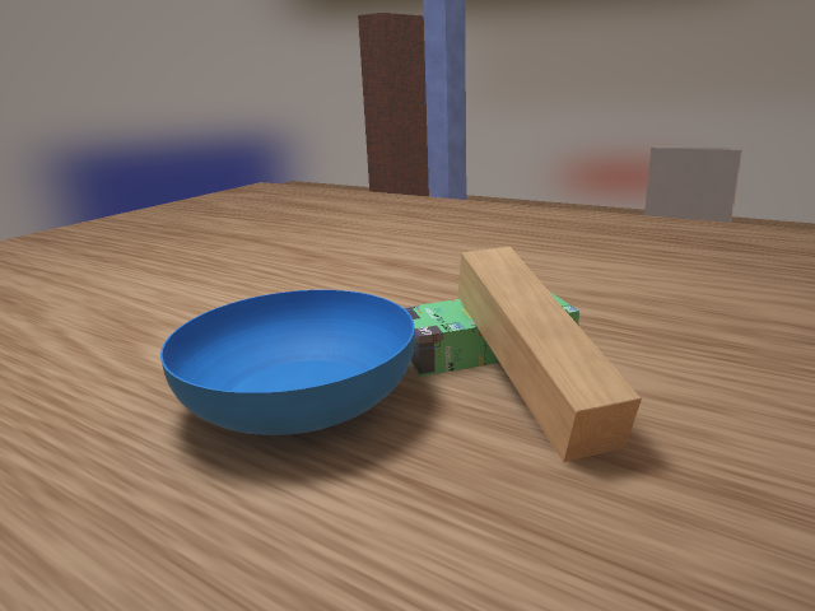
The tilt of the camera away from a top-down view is 69°.
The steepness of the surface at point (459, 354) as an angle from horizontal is 90°.
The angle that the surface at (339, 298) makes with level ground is 86°.
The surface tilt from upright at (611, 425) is 14°.
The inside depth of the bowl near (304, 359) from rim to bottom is 5 cm.
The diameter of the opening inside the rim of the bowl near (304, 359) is 17 cm.
